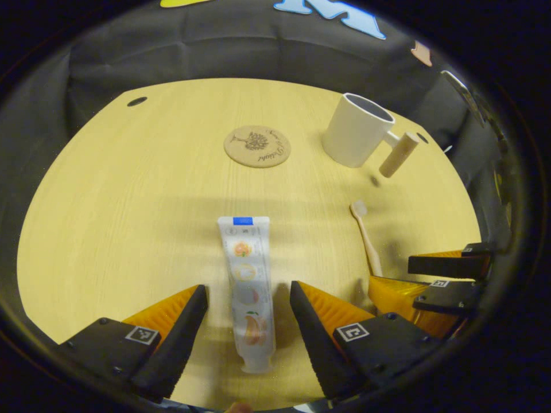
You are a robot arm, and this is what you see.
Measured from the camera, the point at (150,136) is 11 inches away.
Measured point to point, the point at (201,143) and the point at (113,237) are 9 inches apart.
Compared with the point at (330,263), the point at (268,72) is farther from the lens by 14 inches.
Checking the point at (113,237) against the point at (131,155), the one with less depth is the point at (113,237).
